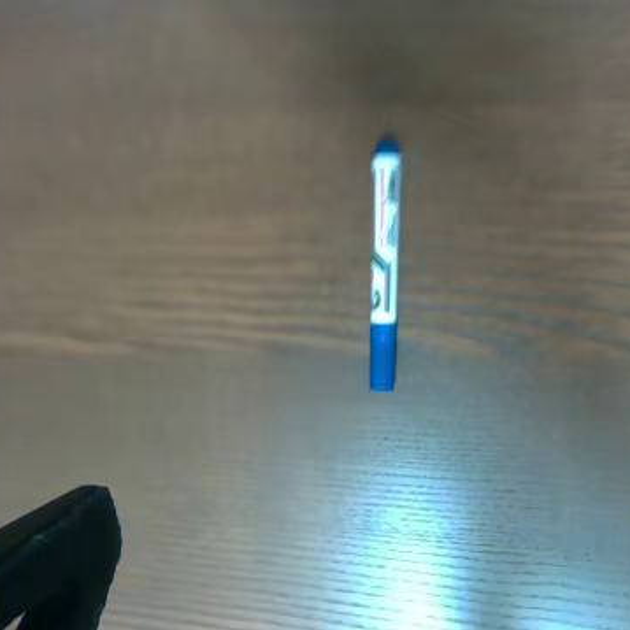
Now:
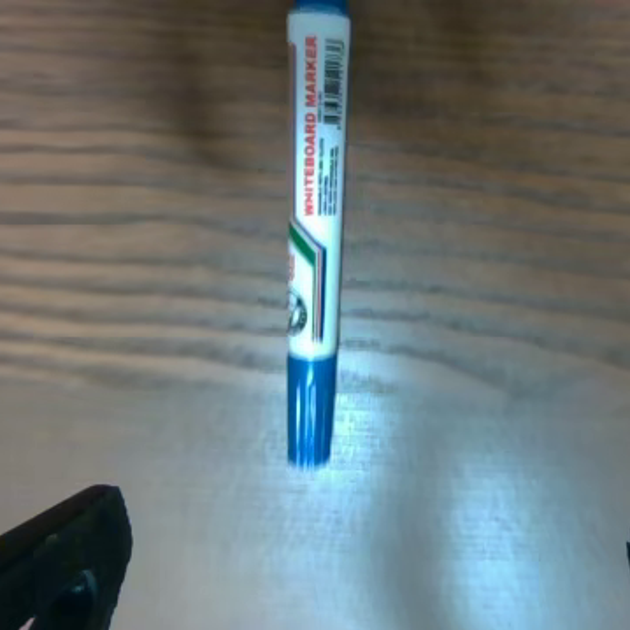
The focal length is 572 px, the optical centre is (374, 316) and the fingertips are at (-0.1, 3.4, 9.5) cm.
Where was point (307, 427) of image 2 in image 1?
[381, 369]
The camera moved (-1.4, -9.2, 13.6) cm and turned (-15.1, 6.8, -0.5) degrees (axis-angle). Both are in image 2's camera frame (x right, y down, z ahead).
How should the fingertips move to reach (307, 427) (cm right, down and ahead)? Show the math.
In image 1: (381, 369)
Lens distortion: small
With the camera's turn undone = (381, 369) rotated by (15.1, -6.8, 0.5) degrees = (312, 217)
Parallax in y = 217 − 427 = -210 px
Pixels from centre = 217 − 316 = -99 px
Depth = (focal length × move down − pixels from centre × move ahead) ÷ parallax = (572 × (-9.2) − (-99) × 13.6) ÷ (-210) = (-5262.4 − (-1346.4)) ÷ (-210) = -3916 ÷ (-210) = 18.6 cm
Right of the camera = (x − centre x) × depth ÷ focal length = (307 − 374) × 18.6 ÷ 572 = -2.2 cm
Down from the camera = (y − centre y) × depth ÷ focal length = (427 − 316) × 18.6 ÷ 572 = 3.6 cm
Offset = (right, down, depth) − fingertips = (-2.2, 3.6, 18.6) − (-0.1, 3.4, 9.5) = (-2.1, 0.2, 9.1) cm
Between the fingers? no
